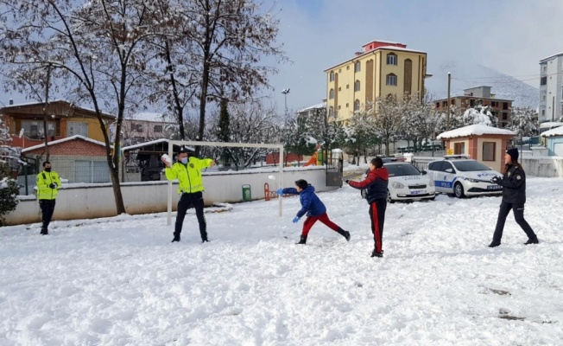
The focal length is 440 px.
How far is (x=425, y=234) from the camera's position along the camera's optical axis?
29.5 feet

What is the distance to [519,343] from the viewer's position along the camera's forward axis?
3.69 m

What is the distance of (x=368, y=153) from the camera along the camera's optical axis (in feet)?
156

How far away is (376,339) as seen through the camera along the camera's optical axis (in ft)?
12.8

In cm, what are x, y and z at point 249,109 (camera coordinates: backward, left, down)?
(-3744, 268, -540)

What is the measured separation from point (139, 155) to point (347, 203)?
53.8ft

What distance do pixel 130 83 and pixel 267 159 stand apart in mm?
37297

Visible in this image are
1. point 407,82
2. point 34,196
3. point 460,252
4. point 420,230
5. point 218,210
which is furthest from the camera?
point 407,82

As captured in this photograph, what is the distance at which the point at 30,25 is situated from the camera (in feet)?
44.2

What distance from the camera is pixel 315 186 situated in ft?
74.3

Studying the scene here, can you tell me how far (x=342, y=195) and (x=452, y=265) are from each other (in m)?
12.9

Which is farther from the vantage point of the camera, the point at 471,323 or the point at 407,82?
the point at 407,82

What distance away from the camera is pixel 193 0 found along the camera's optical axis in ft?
52.4

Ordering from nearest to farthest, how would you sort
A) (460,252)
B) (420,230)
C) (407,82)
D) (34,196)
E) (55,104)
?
(460,252)
(420,230)
(34,196)
(55,104)
(407,82)

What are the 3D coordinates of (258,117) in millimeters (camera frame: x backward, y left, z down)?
(-37531, 1952, -4750)

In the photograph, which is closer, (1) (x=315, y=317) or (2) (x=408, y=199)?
(1) (x=315, y=317)

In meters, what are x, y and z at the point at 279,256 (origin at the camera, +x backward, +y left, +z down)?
(-7.39, 0.04, 1.40)

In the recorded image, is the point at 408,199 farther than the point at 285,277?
Yes

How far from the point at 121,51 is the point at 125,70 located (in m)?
0.73

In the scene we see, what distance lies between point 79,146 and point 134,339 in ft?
85.6

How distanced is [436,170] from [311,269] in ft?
40.4

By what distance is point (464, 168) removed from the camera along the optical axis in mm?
16438

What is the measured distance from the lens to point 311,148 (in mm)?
38812
